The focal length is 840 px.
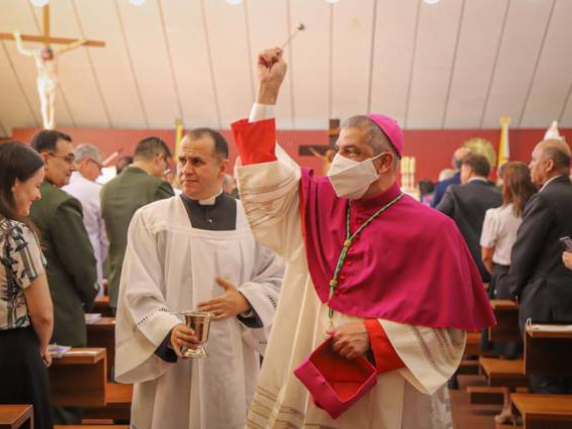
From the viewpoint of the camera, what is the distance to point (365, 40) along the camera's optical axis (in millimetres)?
13971

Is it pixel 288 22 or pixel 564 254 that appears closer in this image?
pixel 564 254

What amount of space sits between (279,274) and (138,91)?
499 inches

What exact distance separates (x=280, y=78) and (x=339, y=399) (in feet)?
3.16

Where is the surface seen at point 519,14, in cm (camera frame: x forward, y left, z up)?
(1362, -379, 325)

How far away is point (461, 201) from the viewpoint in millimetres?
6518

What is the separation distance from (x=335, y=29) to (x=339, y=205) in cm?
1165

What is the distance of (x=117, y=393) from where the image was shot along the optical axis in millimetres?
4384

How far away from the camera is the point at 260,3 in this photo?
13.6 metres

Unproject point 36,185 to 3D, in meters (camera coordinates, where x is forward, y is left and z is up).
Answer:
(2.99, 0.90, 0.10)

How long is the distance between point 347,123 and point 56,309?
1.93m

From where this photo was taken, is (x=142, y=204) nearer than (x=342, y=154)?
No

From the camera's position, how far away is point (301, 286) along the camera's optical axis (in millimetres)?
2618

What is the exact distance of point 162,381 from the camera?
9.70 feet

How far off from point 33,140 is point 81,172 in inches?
76.8

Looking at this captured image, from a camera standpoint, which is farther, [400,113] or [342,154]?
[400,113]

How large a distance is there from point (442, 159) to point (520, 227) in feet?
34.2

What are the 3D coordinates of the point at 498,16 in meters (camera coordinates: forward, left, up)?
(13.68, -3.46, 3.23)

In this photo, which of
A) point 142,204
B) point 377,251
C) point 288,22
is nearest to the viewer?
point 377,251

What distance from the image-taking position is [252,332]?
10.0ft

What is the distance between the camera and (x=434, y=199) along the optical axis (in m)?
7.84

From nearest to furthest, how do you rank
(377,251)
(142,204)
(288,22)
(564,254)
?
(377,251) < (564,254) < (142,204) < (288,22)

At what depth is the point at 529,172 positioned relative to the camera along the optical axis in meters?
5.79
